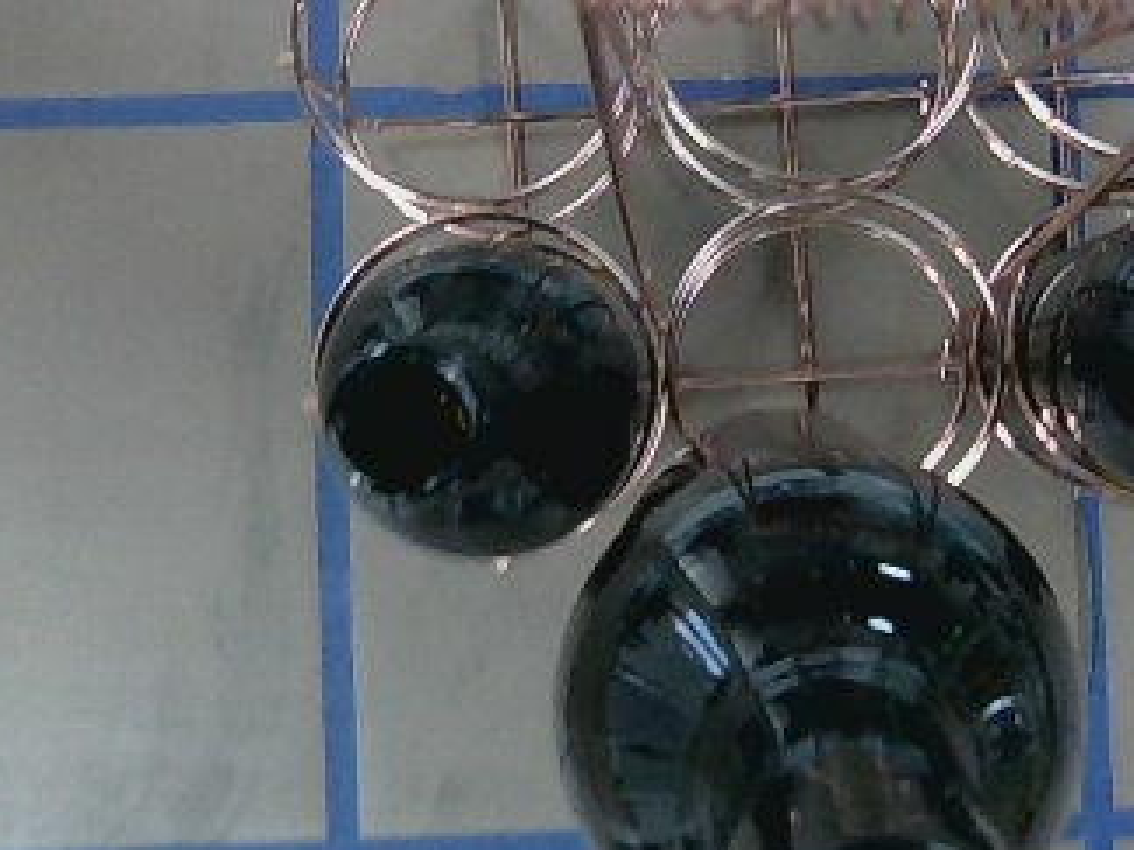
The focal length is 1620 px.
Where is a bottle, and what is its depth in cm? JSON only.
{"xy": [817, 655], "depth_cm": 19.5}
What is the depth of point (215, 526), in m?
0.508
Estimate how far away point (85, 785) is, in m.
0.504
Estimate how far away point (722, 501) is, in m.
0.222
